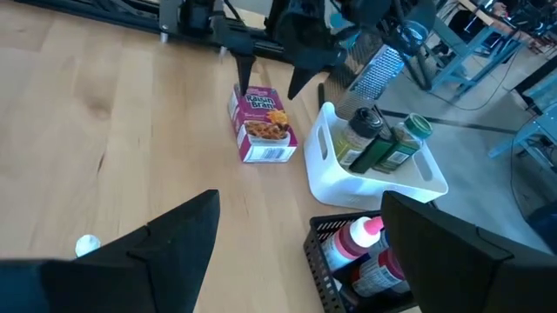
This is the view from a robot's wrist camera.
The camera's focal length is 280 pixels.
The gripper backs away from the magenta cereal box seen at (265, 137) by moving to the right.
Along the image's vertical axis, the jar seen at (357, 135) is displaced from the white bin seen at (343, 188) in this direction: up.
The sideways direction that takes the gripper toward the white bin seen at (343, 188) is right.
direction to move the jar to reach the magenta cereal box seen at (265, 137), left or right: left
